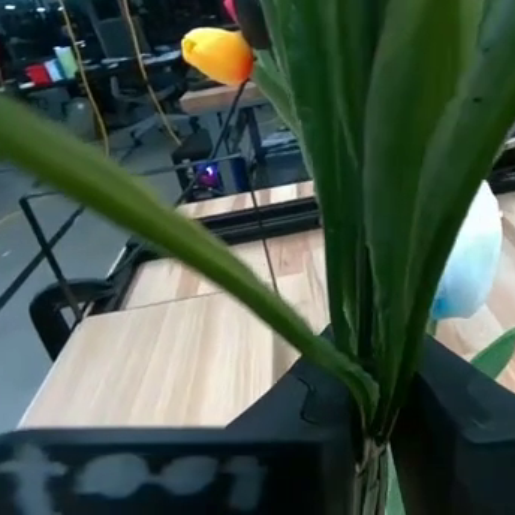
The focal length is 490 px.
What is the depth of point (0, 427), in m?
1.59
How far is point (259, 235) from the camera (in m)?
0.68
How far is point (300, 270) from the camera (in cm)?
58.5
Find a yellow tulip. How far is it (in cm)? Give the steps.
Location: (216, 51)
Endpoints: (212, 79), (221, 29)
Size in the image = sqrt((221 - 212)^2 + (79 - 29)^2) = 51 px
True size: about 2.9 cm
Distance = focal length * true size / size in the image = 490 * 2.9 / 51 = 27.9 cm
